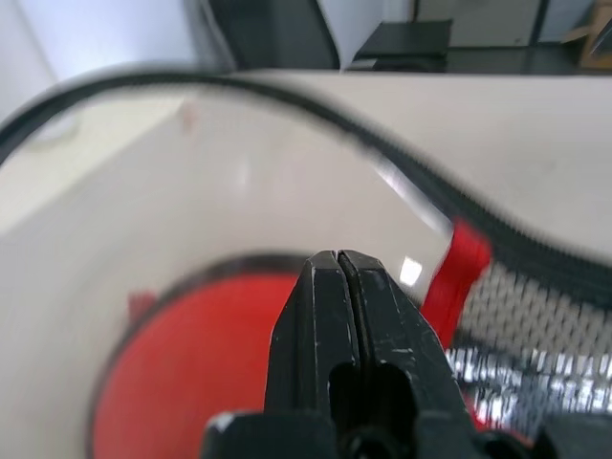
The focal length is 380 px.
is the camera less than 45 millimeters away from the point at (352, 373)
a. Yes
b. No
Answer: b
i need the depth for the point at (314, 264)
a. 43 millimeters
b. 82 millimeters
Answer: b
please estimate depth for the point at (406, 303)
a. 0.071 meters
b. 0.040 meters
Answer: a
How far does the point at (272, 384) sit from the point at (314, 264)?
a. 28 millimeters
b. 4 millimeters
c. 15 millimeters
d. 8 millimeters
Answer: a
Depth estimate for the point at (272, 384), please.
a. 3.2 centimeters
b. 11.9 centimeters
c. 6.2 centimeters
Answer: c
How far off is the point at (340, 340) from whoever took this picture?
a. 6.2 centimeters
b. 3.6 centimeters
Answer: a
